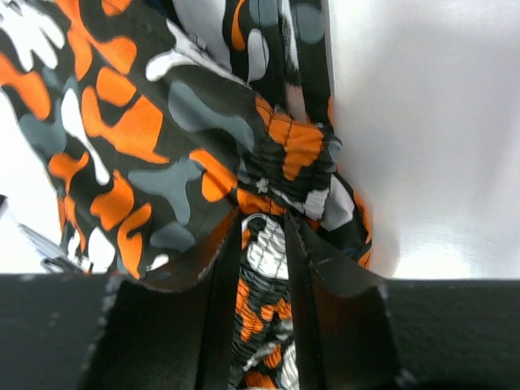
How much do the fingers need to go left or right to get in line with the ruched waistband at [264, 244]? right 0.4 cm
